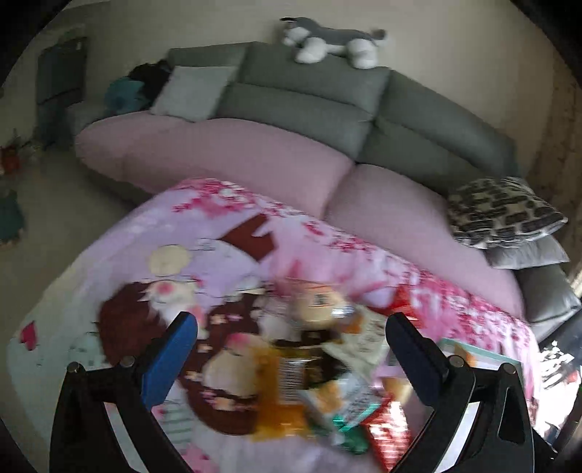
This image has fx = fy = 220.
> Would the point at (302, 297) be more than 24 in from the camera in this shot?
No
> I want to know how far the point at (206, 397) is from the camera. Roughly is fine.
Estimated at 19 cm.
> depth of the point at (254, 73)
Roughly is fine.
I'd estimate 92 cm.
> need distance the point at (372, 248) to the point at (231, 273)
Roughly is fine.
~28 cm
